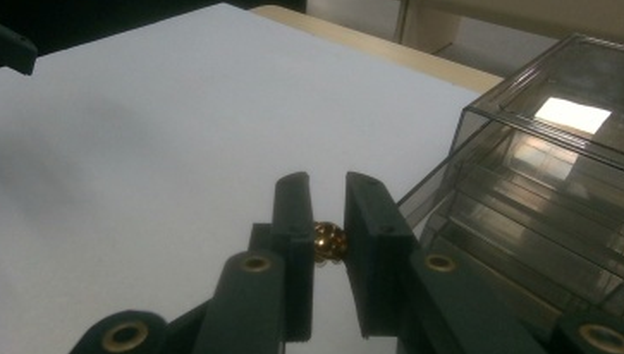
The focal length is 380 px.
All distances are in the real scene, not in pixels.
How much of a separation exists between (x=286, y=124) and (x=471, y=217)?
0.646 feet

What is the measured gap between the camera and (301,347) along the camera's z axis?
0.190 metres

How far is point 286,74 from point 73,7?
2.418ft

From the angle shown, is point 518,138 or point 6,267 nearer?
point 518,138

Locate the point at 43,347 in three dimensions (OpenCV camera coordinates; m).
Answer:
(-0.139, 0.089, 0.185)

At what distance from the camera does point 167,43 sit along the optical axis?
47.6 centimetres

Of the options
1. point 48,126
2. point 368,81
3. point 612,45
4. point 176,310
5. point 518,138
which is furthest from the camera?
point 368,81

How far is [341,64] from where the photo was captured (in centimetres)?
43.7

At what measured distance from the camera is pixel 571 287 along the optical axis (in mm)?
170

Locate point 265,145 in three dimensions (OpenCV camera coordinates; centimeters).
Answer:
(-4.0, -2.7, 31.8)

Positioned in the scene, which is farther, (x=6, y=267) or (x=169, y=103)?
(x=169, y=103)

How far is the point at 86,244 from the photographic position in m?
0.235

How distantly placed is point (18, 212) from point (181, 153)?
12.2 cm

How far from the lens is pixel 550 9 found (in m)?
1.448

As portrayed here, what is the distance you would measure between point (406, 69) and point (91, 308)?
37.8cm

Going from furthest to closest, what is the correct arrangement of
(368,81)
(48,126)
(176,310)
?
(368,81) → (48,126) → (176,310)

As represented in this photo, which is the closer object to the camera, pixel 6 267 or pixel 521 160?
pixel 521 160

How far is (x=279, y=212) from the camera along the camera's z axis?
0.084 meters

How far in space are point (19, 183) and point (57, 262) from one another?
0.098m

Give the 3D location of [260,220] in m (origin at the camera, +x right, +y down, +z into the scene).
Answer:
(-0.035, 0.030, 0.254)

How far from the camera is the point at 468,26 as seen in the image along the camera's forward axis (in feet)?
6.718

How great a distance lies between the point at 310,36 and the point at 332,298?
15.09 inches

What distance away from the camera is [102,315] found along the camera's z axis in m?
0.199
